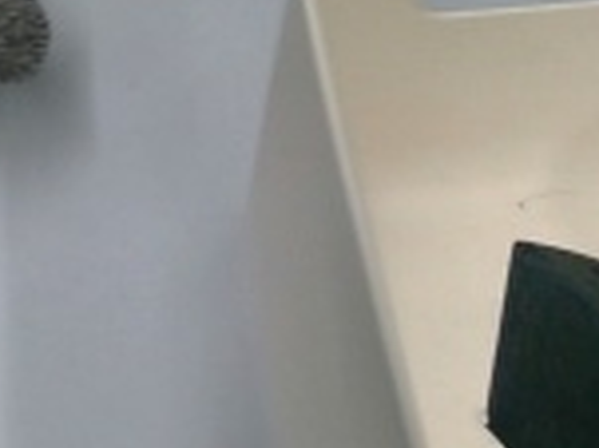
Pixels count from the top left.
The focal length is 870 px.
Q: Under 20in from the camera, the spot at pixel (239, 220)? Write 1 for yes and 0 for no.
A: 1
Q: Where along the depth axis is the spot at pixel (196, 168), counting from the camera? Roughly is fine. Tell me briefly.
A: About 12in.
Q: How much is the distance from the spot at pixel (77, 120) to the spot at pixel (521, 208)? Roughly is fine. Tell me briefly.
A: It comes to 7in.
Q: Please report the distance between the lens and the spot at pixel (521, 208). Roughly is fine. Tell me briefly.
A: 13in or so.
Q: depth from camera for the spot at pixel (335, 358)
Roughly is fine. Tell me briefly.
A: That's 7in.
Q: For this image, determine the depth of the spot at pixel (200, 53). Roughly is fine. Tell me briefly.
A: Estimated at 13in.
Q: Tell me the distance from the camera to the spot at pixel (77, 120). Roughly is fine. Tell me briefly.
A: Close to 12in.
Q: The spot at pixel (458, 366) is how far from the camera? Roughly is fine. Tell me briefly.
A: 12in, roughly.
